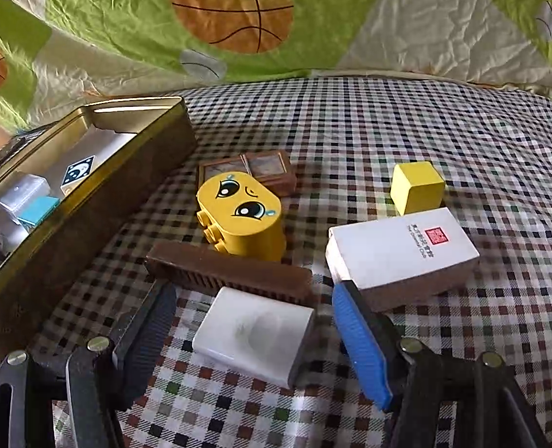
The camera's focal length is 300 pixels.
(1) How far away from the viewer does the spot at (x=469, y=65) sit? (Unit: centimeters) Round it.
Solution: 32 cm
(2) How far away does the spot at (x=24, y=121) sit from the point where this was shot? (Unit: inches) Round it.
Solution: 16 in
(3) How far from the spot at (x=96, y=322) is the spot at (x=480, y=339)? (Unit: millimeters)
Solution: 220 mm
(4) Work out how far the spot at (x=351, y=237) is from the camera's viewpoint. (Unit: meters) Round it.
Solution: 0.15 m
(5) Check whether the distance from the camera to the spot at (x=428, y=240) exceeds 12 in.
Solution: No
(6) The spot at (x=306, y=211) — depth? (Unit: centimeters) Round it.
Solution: 21 cm
